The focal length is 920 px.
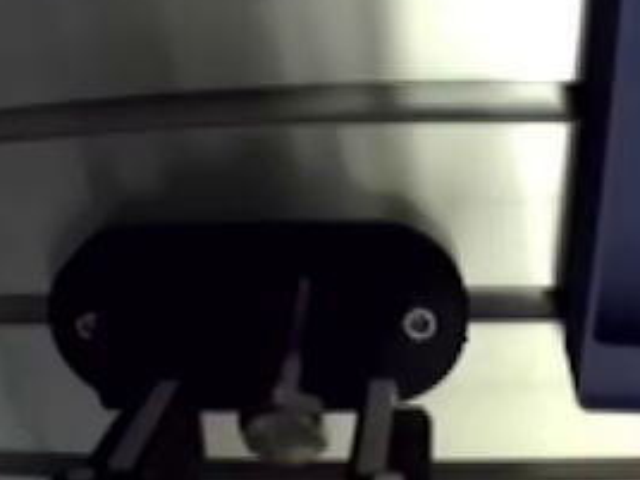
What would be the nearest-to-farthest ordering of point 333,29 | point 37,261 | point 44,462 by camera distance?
1. point 333,29
2. point 37,261
3. point 44,462

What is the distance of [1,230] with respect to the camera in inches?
9.00

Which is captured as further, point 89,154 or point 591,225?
point 89,154

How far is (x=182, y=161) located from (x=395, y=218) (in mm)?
52

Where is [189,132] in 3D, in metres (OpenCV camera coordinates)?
(-0.031, -0.025, 0.213)

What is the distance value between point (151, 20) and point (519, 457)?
0.470 feet

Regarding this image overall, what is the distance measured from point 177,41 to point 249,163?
3.3 cm

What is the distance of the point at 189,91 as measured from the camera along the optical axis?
215 millimetres

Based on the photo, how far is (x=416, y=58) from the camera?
0.653 ft

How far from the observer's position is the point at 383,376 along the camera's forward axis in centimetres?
20.9

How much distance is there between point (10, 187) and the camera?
22.4 cm

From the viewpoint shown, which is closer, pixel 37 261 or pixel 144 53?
pixel 144 53

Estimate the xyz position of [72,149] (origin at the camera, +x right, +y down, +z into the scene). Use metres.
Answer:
(-0.061, -0.023, 0.218)

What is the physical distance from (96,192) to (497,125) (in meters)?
0.097

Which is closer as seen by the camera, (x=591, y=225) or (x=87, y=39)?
(x=591, y=225)

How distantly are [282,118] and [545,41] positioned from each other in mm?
62

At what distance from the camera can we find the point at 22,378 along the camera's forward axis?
0.803ft

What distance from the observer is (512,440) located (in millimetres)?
230

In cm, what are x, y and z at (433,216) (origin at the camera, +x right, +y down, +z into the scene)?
(2.6, -0.6, 21.2)

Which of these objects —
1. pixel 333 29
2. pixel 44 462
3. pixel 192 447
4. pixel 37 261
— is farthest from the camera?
pixel 44 462

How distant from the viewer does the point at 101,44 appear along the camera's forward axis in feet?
0.681

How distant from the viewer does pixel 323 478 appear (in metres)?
0.246

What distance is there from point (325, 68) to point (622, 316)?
0.294 ft
